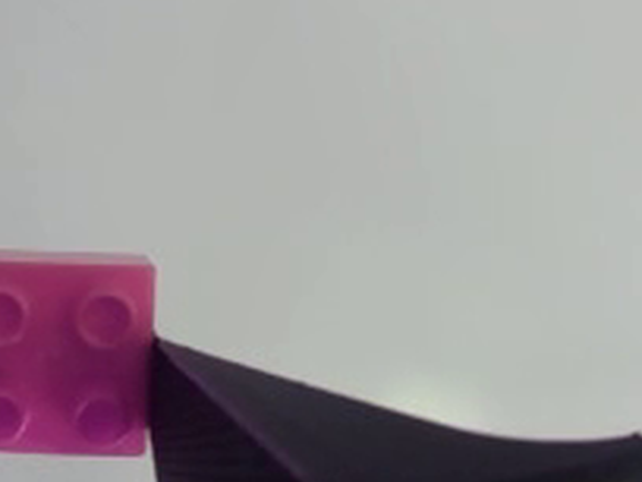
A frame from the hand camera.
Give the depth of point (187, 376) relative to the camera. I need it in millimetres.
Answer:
~83 millimetres
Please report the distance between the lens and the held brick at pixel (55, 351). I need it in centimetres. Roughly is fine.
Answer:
~10 centimetres
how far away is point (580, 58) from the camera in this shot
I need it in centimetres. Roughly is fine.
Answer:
~34 centimetres
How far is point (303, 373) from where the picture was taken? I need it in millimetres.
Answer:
~265 millimetres
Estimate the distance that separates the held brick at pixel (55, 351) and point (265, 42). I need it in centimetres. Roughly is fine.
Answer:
~21 centimetres
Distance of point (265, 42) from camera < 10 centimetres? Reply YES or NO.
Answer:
NO
